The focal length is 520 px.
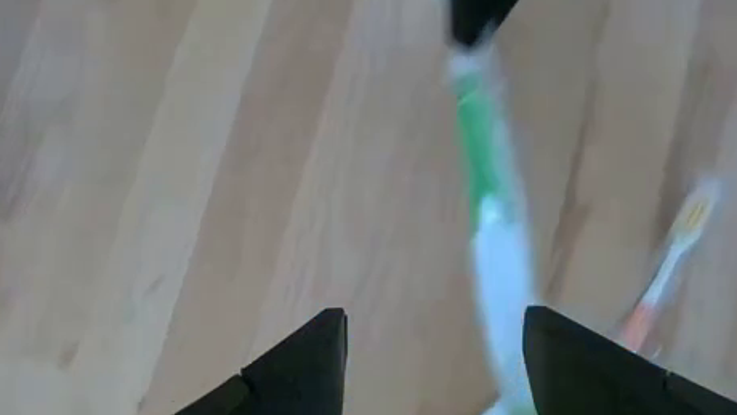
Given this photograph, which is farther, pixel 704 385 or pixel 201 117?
pixel 201 117

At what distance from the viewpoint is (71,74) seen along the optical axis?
31.5 centimetres

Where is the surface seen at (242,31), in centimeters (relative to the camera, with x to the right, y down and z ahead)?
(-7.3, -10.2, 30.8)

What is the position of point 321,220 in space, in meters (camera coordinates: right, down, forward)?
(-0.025, 0.007, 0.281)

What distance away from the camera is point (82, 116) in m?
0.31

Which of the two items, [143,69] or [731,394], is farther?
[143,69]

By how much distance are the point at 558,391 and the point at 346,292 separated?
0.627 feet

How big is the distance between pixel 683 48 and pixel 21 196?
0.38m

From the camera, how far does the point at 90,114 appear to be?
30.9 cm

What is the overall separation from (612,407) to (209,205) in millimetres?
254

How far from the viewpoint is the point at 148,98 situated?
307 mm

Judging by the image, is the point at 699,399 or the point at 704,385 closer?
the point at 699,399

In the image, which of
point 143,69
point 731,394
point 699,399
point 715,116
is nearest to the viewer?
point 699,399

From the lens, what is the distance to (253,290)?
0.910 feet

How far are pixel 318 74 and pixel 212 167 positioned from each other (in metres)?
0.08

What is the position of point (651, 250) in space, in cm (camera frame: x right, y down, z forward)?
(14.4, 2.2, 25.8)

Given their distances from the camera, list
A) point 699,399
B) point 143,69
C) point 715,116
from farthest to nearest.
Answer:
point 143,69, point 715,116, point 699,399

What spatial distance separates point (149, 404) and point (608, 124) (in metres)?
0.28

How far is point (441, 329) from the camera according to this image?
0.862 ft

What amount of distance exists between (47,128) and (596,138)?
0.31 metres

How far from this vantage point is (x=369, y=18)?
0.988ft

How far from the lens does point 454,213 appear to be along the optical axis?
0.27m

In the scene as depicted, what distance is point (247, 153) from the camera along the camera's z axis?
0.29m
